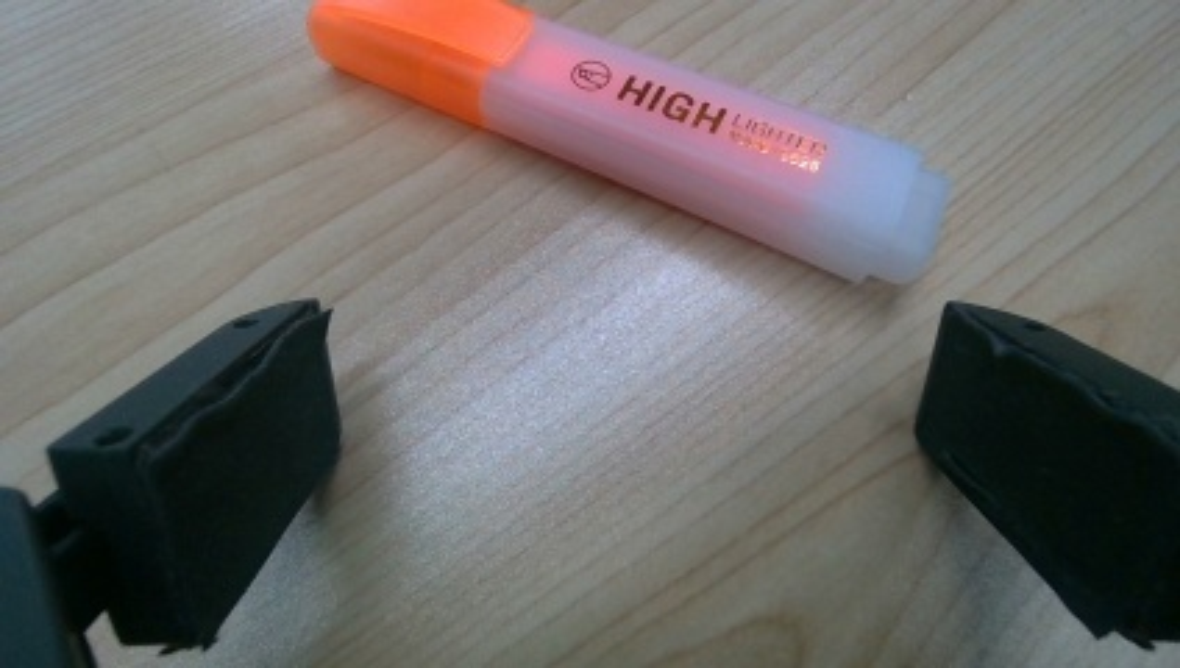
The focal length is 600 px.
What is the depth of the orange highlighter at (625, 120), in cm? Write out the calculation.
Actual span ~ 2.2 cm
Edge pixels: (605, 176), (648, 58)
Span in pixels = sqrt((648 - 605)**2 + (176 - 58)**2) = 126 px
Distance = focal length * actual span / span in pixels = 600 * 2.2 / 126 = 10.5 cm
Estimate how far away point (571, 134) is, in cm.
10.7
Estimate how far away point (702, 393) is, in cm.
9.8
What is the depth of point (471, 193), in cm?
11.3
